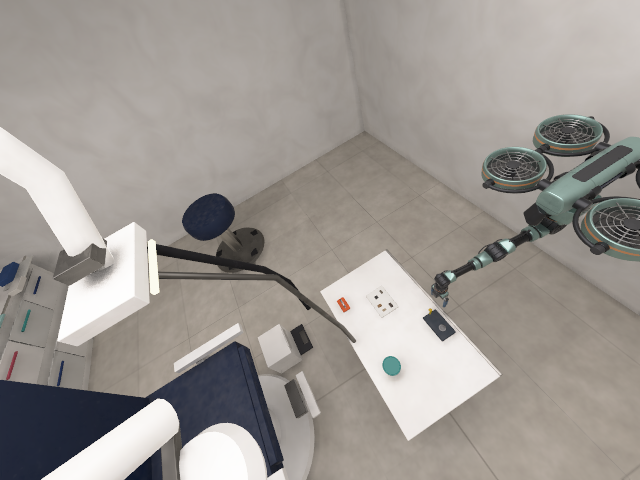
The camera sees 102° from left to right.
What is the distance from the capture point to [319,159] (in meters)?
3.943

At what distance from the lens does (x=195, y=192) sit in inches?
135.95

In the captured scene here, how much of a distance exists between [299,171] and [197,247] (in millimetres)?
1809

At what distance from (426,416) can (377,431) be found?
79.2 centimetres

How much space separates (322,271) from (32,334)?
2939mm

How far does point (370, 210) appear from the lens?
3.089 meters

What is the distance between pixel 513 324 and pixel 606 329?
0.559 m

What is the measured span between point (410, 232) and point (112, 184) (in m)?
3.359

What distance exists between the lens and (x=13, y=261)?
9.852ft

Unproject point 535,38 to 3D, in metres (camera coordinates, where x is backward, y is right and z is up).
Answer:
(-1.508, 1.246, 1.165)

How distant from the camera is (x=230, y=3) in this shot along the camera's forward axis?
243.3 cm

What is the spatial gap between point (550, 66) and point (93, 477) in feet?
8.226

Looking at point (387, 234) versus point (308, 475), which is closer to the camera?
point (308, 475)

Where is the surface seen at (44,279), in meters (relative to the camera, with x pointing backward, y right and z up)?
(-3.006, -3.175, -0.455)

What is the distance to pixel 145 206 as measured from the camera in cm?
327.7

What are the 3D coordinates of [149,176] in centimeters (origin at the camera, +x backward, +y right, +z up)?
(-307.4, -201.0, 74.8)

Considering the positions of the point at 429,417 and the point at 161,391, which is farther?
the point at 161,391

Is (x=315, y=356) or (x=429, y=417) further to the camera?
(x=315, y=356)

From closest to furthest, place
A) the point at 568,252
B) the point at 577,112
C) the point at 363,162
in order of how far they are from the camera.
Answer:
the point at 577,112 < the point at 568,252 < the point at 363,162

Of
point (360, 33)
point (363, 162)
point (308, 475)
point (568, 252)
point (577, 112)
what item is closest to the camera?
point (577, 112)

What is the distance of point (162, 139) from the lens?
9.486 ft

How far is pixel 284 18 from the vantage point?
2.688m

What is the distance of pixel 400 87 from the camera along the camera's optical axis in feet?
9.080
